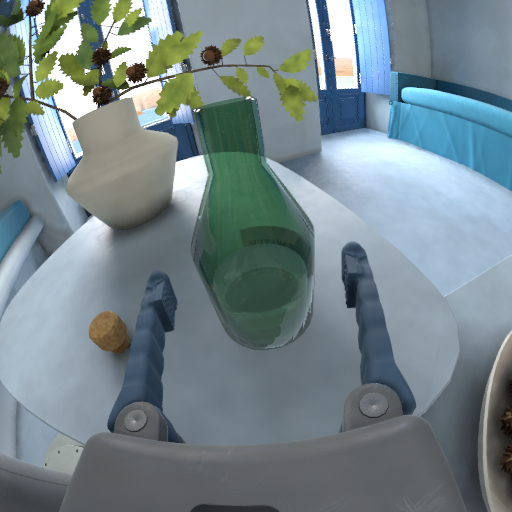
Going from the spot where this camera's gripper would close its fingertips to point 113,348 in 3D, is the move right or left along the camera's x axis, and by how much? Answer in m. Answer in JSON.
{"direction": "left", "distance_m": 0.143}

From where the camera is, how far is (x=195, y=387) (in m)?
0.189

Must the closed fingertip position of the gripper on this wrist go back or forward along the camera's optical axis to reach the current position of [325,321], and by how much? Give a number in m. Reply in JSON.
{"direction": "forward", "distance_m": 0.045}

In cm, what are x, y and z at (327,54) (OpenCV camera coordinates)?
(70.6, -198.9, 177.2)

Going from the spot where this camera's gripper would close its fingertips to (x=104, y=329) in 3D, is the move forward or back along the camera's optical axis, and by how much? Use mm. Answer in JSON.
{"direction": "forward", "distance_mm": 26}

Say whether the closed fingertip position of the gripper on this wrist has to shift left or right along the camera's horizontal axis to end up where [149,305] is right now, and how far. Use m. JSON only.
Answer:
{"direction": "left", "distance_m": 0.064}

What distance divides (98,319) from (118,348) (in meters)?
0.037

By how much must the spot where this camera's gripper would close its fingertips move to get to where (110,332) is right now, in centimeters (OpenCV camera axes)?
(-14.0, 6.0, 2.4)

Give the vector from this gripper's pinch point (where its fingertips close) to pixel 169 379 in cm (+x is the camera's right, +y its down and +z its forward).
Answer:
(-7.9, 10.0, 2.1)

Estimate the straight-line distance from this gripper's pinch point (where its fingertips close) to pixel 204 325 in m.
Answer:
0.100

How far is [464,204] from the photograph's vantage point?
1.077 m

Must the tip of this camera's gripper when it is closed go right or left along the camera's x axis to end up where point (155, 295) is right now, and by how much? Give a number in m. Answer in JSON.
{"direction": "left", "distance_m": 0.063}

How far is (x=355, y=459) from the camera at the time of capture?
0.037 metres

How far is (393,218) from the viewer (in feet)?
3.508

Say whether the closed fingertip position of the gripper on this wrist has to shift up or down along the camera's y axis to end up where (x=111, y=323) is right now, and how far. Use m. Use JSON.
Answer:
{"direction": "down", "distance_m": 0.053}

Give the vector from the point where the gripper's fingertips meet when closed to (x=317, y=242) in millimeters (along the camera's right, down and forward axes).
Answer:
(80, -32, 134)

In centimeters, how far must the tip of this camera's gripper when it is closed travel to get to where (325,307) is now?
9.8

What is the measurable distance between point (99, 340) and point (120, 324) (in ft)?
0.093

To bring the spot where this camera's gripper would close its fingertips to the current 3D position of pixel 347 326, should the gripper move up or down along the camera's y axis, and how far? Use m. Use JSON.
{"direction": "down", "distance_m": 0.052}

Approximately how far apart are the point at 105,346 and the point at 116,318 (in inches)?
1.24
